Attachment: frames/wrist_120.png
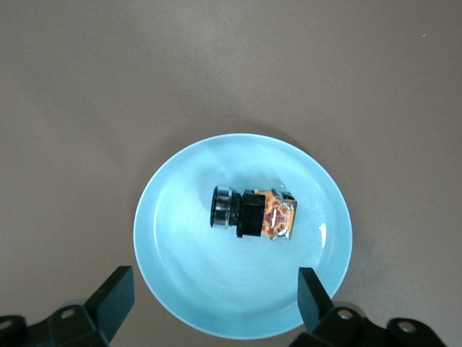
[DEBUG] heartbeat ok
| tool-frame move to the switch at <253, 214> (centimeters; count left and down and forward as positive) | -2.6, -2.7, +5.9 |
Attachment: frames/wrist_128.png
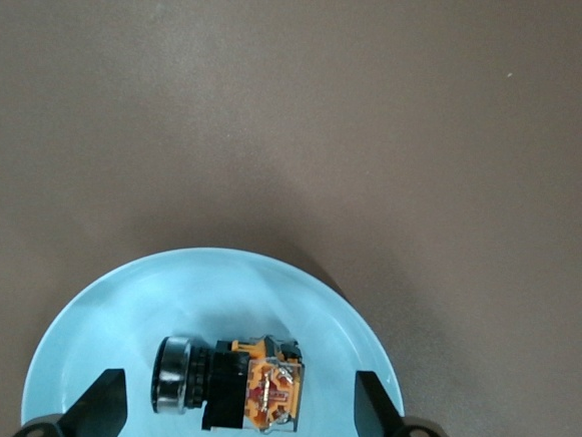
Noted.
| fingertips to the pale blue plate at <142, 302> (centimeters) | 6.6 |
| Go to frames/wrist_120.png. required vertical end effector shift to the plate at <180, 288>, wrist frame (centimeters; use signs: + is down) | +5.2 |
